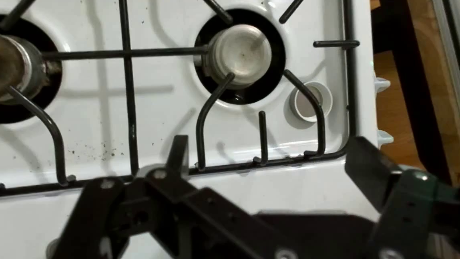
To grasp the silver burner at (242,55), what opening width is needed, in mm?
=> Maybe 65 millimetres.
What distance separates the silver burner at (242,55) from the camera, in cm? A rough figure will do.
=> The camera is 30 centimetres from the silver burner at (242,55).
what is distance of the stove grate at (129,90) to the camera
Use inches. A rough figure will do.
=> Depth: 12 inches.
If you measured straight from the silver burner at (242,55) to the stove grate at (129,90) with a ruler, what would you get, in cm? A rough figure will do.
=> Straight line: 12 centimetres.
